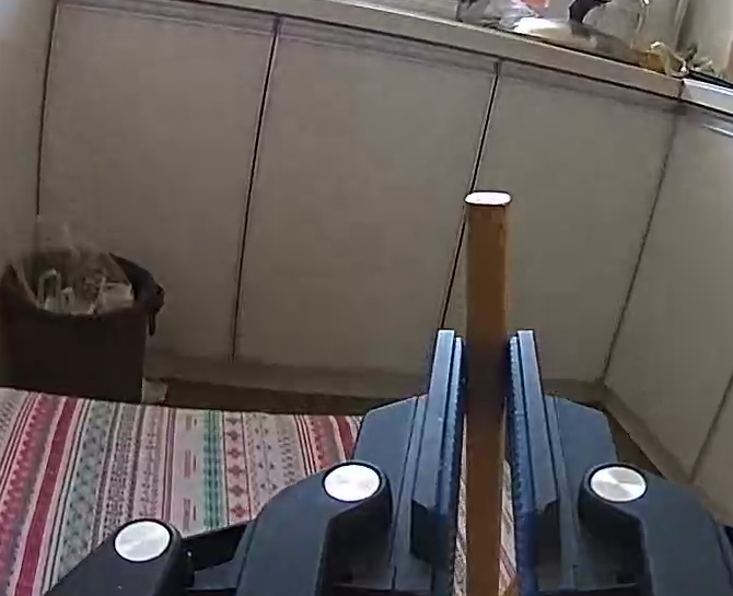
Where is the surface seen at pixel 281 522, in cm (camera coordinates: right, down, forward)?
(-1.1, 2.7, 7.9)

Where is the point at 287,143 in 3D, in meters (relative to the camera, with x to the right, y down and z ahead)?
(-0.140, -0.260, 1.137)

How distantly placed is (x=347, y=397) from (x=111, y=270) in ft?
1.729

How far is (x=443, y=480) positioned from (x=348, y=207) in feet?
3.697

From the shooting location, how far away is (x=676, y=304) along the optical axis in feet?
3.934

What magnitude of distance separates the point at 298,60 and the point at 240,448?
0.673 metres

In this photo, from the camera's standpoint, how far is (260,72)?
108.0 centimetres

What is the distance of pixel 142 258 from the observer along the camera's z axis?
1.183m

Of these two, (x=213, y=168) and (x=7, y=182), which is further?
(x=213, y=168)

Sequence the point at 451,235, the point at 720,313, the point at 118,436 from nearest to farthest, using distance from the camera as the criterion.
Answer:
the point at 118,436 < the point at 720,313 < the point at 451,235

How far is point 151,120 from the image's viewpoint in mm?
1087

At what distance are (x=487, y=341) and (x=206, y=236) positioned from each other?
3.670 feet

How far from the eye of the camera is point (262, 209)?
117.9 cm

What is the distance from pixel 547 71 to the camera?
114.3cm

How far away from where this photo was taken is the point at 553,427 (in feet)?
0.318

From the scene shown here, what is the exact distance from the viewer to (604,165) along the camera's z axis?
4.043ft

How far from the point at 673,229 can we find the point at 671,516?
1.286 m

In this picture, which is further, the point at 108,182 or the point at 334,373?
the point at 334,373

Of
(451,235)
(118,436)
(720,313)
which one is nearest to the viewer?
(118,436)

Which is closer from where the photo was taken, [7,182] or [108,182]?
[7,182]

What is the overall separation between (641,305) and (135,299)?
982 millimetres

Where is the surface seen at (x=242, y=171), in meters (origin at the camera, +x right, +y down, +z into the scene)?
(-0.219, -0.213, 1.147)

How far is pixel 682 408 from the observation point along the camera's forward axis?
3.822ft
